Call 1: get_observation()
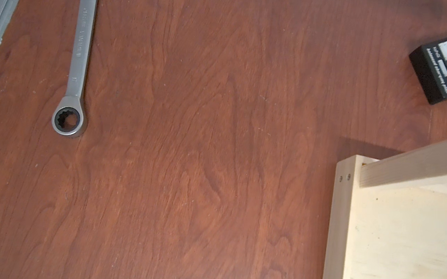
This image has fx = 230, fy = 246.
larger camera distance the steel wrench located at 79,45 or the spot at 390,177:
The steel wrench located at 79,45
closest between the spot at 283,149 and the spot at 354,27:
The spot at 283,149
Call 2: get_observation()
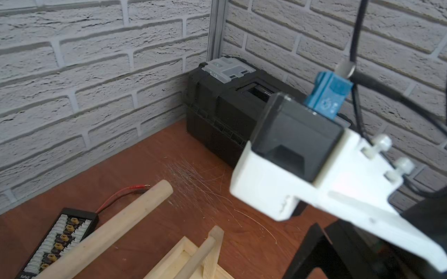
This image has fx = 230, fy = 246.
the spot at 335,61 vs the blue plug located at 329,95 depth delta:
46 centimeters
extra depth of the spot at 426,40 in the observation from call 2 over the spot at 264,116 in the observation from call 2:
35 centimeters
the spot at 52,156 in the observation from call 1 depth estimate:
26 centimeters
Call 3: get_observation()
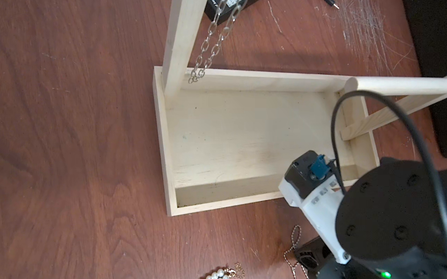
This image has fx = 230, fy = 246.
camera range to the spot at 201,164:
29 centimeters
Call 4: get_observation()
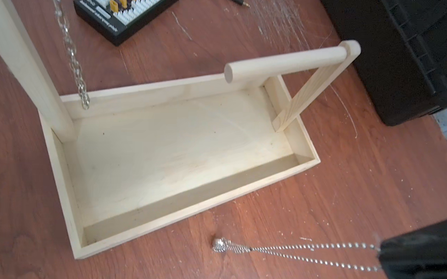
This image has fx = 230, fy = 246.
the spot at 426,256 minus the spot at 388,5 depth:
-32 centimeters
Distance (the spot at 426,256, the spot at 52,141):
28 centimeters
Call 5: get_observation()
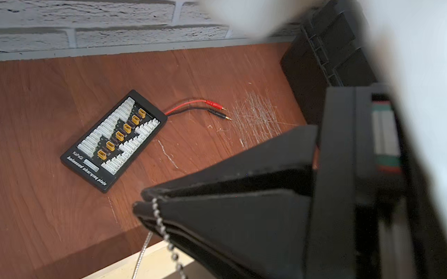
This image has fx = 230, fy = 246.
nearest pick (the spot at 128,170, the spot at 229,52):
The spot at 128,170
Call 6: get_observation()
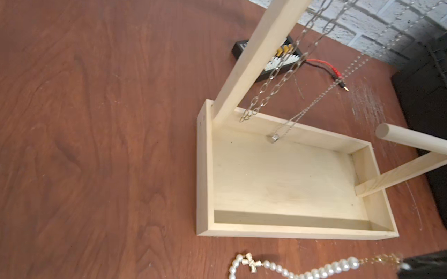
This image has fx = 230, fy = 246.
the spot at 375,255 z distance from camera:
34 centimeters
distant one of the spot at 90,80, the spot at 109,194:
The spot at 90,80
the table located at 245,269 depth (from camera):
25 centimeters
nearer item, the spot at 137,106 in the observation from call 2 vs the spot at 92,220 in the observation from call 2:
The spot at 92,220 in the observation from call 2
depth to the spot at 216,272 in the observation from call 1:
23 centimeters
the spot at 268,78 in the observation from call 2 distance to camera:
63 centimeters
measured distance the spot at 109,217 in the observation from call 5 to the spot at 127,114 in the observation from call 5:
14 centimeters
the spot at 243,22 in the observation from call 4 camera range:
43 centimeters
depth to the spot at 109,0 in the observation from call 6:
36 centimeters
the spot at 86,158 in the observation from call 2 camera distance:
58 centimeters
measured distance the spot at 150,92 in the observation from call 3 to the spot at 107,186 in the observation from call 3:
12 centimeters
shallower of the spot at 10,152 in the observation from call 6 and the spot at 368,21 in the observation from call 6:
The spot at 10,152 in the observation from call 6
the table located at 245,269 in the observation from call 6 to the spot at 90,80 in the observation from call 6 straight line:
28 centimeters
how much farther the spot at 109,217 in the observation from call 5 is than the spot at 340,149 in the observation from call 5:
24 centimeters
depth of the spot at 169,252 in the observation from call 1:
24 centimeters
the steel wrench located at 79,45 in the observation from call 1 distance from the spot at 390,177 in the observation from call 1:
34 centimeters
